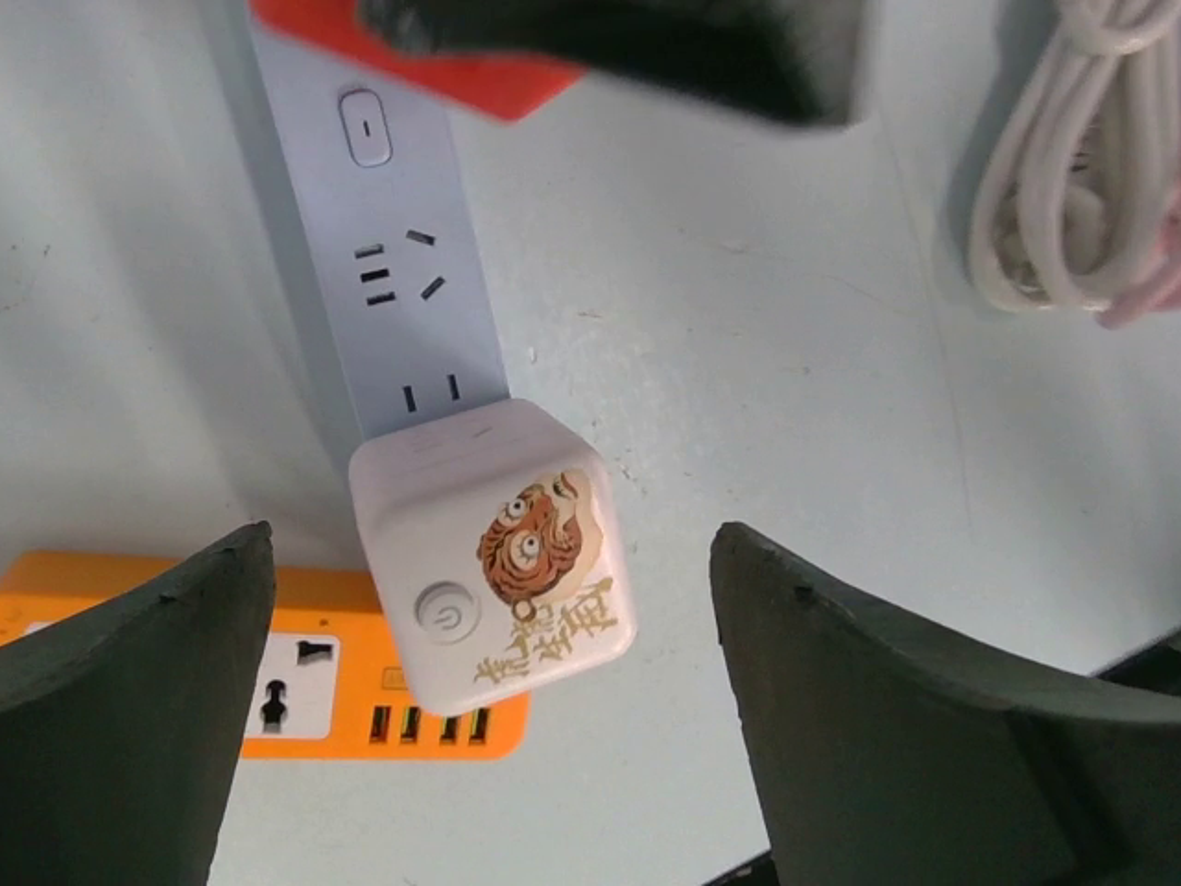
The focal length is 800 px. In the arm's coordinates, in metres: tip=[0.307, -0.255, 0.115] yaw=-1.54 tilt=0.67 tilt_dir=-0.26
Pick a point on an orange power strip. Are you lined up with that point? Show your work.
Orange power strip: at (56, 582)
Spot straight below the gripper: (468, 507)
Offset right in the image ≈ -0.104 m
Offset up in the image ≈ -0.034 m
Image right, in the arm's axes = (cos(yaw), sin(yaw)) = (cos(-1.54), sin(-1.54)) = (0.031, -1.000)
Image up, in the arm's axes = (-sin(yaw), cos(yaw)) = (1.000, 0.031)
Move = offset right × image right + offset up × image up = -0.104 × (0.031, -1.000) + (-0.034) × (1.000, 0.031) = (-0.037, 0.103) m
New position = tip + move = (0.307, -0.255) + (-0.037, 0.103) = (0.270, -0.152) m
Distance to move = √((-0.037)² + 0.103²) = 0.109 m
Lined up (within 0.02 m)? 0.109 ≥ 0.02, so no
